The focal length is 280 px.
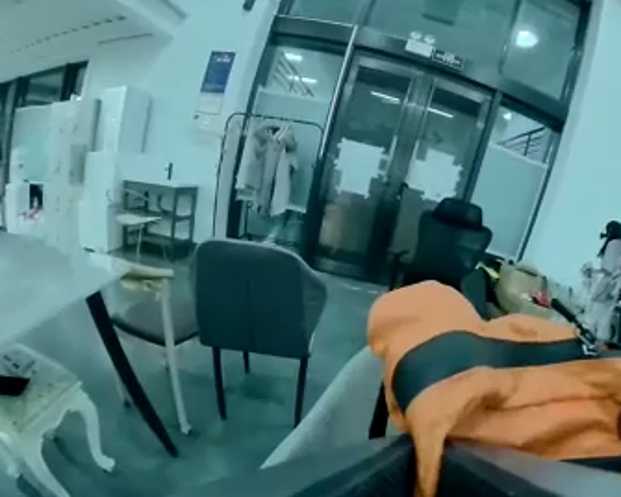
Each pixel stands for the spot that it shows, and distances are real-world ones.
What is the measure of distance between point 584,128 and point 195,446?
410.5 cm

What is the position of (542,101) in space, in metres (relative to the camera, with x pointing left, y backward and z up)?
(-2.403, -2.343, 1.846)

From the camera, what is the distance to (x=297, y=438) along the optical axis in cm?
36.6

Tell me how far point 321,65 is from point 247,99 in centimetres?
84.5

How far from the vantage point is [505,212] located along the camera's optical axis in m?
2.743

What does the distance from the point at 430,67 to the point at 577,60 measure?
6.337ft

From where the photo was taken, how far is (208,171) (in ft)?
10.010

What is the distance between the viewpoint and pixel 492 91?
8.310 ft

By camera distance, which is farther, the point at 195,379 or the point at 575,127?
the point at 575,127

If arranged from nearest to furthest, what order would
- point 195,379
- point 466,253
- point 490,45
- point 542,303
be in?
point 195,379 < point 466,253 < point 542,303 < point 490,45

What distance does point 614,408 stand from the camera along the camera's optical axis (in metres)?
0.080

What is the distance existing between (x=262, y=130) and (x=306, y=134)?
45.1cm

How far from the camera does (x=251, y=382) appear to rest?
1.381m

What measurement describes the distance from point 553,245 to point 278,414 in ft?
10.109

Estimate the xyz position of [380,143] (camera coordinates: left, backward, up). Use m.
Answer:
(-0.689, -2.923, 1.135)

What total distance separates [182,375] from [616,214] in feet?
14.103

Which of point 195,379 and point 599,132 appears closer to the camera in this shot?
point 195,379

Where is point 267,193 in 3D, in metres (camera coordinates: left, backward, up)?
(0.390, -2.689, 0.493)

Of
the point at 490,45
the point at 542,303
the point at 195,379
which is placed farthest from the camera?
the point at 490,45

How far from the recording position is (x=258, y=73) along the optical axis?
3.066 m

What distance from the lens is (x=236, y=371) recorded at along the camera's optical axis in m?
1.450

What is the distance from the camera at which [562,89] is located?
233.4cm
